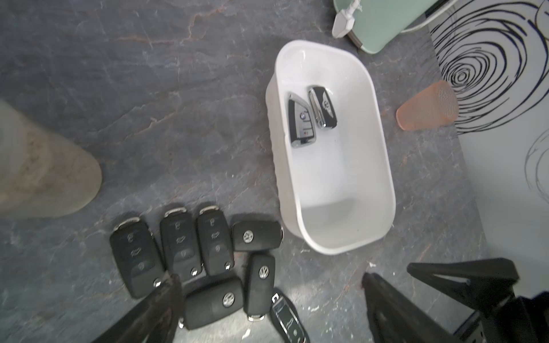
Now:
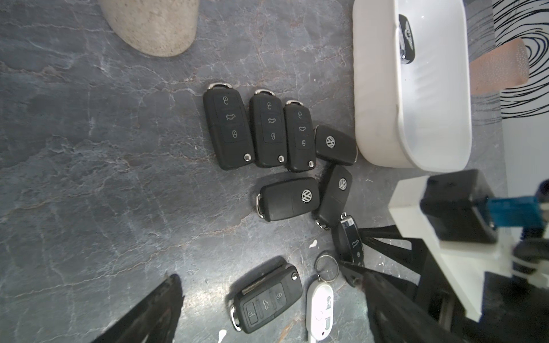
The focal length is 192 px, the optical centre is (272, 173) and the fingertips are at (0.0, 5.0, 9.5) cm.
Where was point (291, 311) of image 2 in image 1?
out of view
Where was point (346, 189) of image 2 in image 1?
[270, 276]
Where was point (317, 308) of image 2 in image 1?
out of view
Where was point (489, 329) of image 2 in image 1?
out of view
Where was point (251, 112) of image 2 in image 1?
[161, 235]
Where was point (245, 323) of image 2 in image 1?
out of view
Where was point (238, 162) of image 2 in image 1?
[147, 290]
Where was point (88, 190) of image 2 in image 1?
out of view
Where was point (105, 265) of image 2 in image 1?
out of view
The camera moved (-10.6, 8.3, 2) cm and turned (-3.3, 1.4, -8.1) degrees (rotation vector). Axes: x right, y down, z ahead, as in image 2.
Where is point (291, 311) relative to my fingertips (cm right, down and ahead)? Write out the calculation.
Match in image 1: out of view, so can't triangulate
Depth ≈ 19.9 cm
Right of the camera ≈ 2.0 cm
Down from the camera ≈ 13.4 cm
Offset = (right, down, depth) − fingertips = (2.0, 13.4, 19.9) − (0.0, 5.0, 9.5) = (2.0, 8.4, 10.4) cm
Between the fingers? no
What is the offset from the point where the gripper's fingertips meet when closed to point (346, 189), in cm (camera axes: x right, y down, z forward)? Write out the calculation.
Match in image 1: (270, 276)
Lens distortion: small
With the camera's turn undone = (270, 276) rotated by (3.3, -1.4, 8.1) degrees = (252, 261)
Parallax in x = 252 − 346 = -94 px
Pixels from centre = 252 − 272 = -20 px
Depth = (focal length × move right − pixels from centre × move ahead) ÷ parallax = (192 × (-10.6) − (-20) × 2) ÷ (-94) = (-2035.2 − (-40)) ÷ (-94) = -1995.2 ÷ (-94) = 21.2 cm
Right of the camera = (x − centre x) × depth ÷ focal length = (346 − 272) × 21.2 ÷ 192 = 8.2 cm
Down from the camera = (y − centre y) × depth ÷ focal length = (189 − 173) × 21.2 ÷ 192 = 1.8 cm
Offset = (right, down, depth) − fingertips = (8.2, 1.8, 21.2) − (0.0, 5.0, 9.5) = (8.2, -3.2, 11.7) cm
Between the fingers? no
